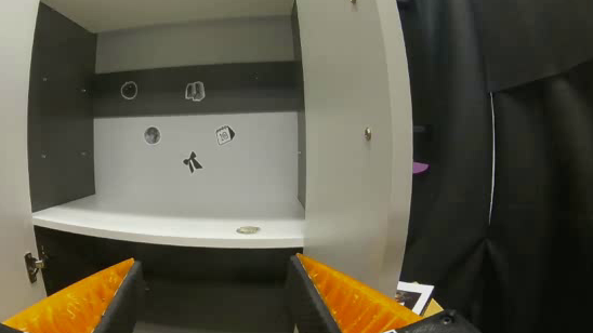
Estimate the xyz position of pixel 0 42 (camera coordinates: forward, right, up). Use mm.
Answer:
(374, -440, 225)

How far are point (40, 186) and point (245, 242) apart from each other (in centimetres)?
41.9

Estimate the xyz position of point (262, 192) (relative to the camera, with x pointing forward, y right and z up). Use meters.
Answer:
(0.750, -0.070, -0.062)

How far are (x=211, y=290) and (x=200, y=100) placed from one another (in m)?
0.465

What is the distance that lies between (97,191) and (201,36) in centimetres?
48.5

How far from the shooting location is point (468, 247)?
3.648ft

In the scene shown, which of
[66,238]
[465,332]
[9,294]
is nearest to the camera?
[465,332]

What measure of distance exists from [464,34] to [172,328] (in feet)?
4.078

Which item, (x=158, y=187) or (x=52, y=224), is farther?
(x=158, y=187)

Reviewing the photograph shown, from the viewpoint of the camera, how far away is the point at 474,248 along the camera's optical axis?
1.112m

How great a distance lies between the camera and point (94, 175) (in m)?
0.743

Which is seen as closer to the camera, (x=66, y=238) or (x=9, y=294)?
(x=9, y=294)

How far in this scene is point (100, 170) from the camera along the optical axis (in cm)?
75.2

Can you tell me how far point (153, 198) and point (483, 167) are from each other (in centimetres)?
101.9

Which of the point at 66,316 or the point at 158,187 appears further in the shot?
the point at 158,187

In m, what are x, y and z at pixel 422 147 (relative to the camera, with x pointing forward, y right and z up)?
(1.057, 0.397, 0.063)

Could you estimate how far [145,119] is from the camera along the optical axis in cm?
74.0

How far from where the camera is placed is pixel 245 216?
581 mm

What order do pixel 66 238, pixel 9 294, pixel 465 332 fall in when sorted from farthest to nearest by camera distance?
pixel 66 238
pixel 9 294
pixel 465 332

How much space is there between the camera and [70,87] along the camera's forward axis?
61.2 centimetres

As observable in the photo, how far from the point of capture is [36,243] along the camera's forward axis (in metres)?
0.507

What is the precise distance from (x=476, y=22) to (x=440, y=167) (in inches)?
23.08

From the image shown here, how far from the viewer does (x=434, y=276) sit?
3.688 feet
